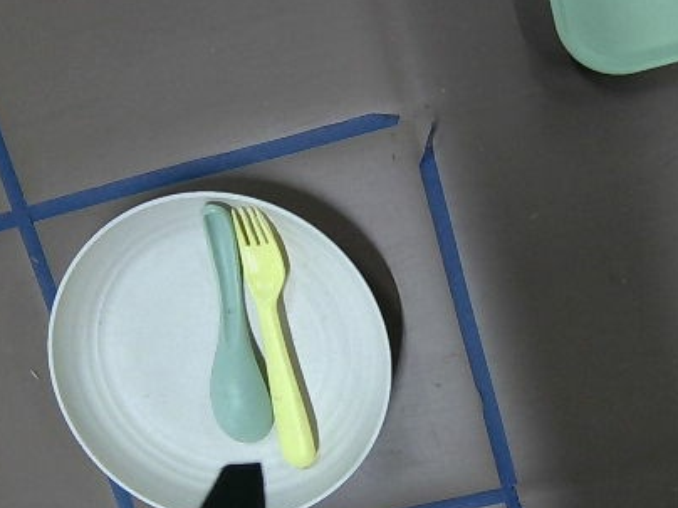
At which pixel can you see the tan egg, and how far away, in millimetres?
no tan egg visible
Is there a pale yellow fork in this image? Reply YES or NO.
YES
